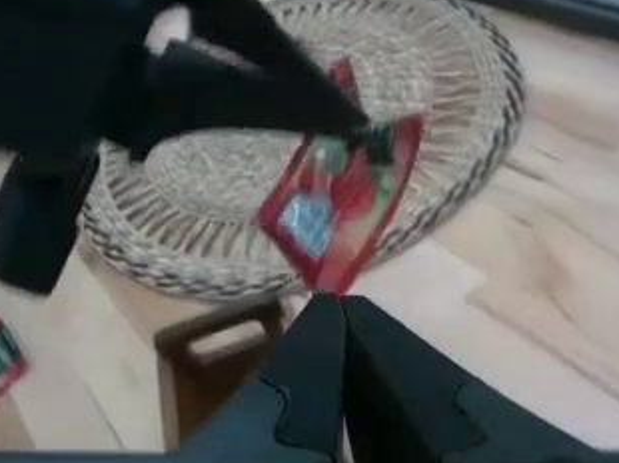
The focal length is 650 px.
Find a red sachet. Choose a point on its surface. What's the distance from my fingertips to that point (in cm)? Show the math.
Where the fingertips would meet: at (336, 318), depth ≈ 10.9 cm
Red sachet: at (326, 212), depth ≈ 21.9 cm
Forward = object depth − fingertip depth = 21.9 − 10.9 = 11.0 cm
Right of the fingertips ≈ 0.7 cm
Down from the fingertips ≈ -1.7 cm
Distance = √(forward² + right² + down²) = √(11.0² + 0.7² + (-1.7)²) = 11.2 cm
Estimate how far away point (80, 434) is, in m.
0.379
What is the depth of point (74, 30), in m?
0.143
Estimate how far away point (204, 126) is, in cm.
20.5
